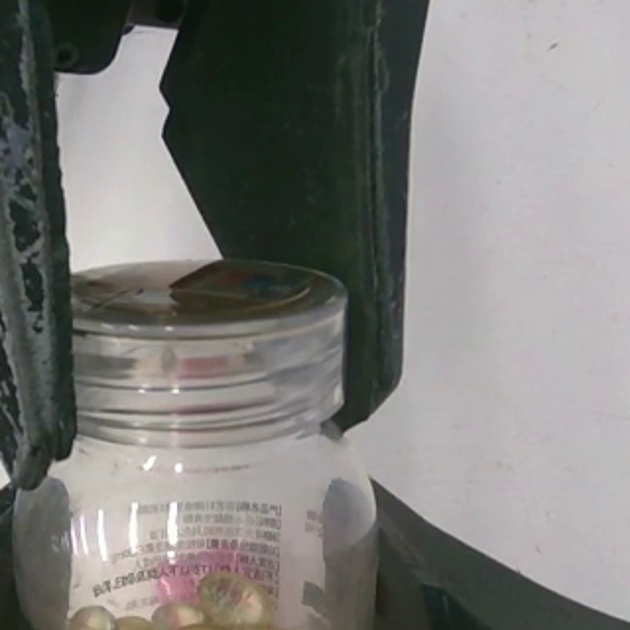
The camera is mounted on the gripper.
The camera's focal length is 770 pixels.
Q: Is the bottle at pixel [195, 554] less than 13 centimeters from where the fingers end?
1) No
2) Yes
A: 2
